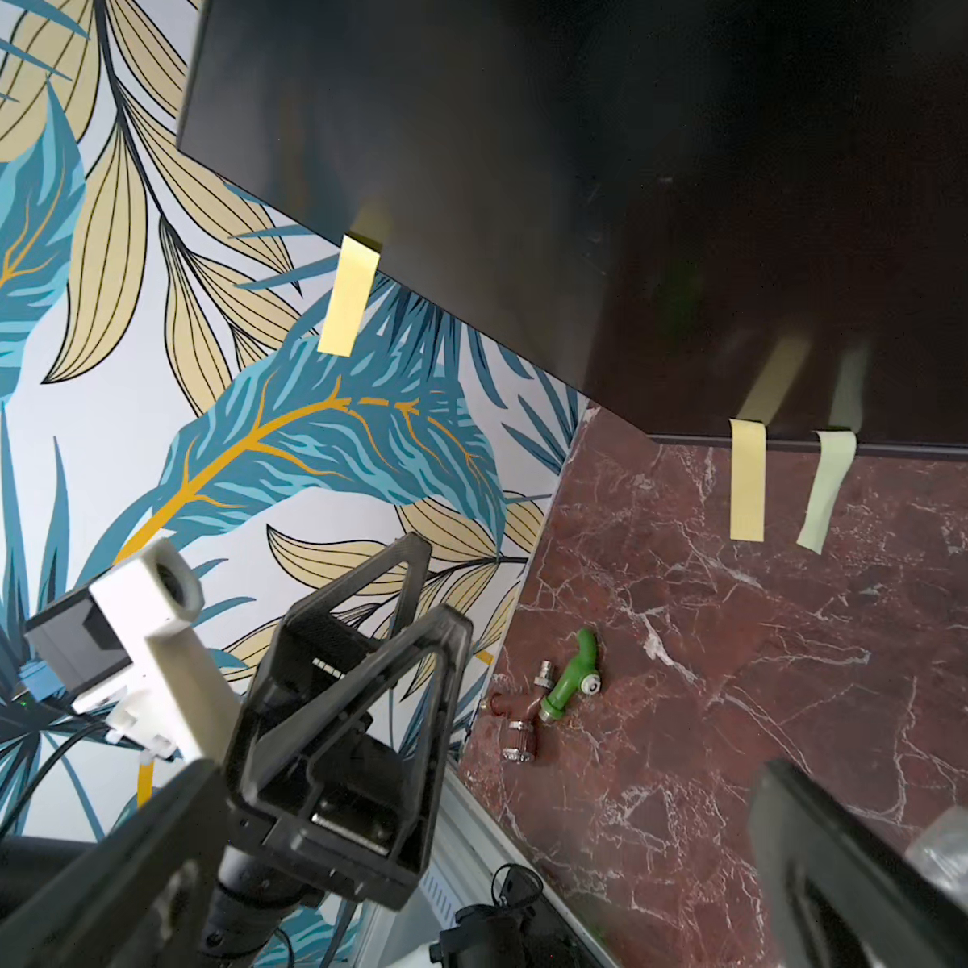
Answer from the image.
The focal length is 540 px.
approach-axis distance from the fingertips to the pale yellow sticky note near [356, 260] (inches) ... 9.3
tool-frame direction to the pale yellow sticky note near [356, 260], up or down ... up
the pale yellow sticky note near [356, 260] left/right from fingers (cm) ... 7.0 to the left
